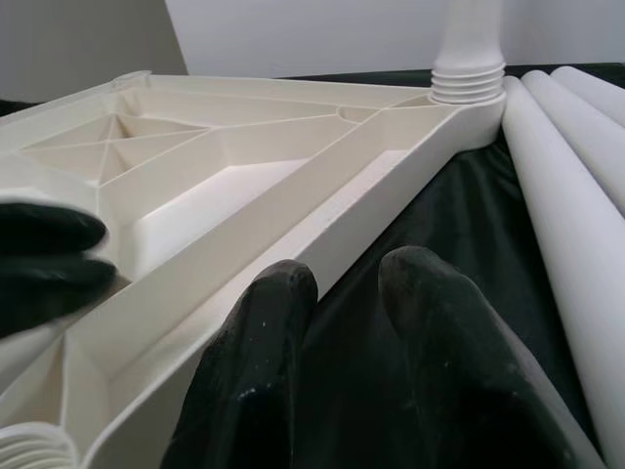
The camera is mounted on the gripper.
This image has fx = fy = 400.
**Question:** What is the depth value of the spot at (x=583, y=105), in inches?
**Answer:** 9.1in

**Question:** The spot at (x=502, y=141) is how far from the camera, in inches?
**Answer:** 10.8in

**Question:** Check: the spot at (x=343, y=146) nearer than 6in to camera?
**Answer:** no

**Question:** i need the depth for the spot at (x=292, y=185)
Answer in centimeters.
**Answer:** 20.8cm

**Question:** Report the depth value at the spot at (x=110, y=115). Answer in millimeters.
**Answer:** 444mm

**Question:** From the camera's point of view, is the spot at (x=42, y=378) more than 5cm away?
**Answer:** yes

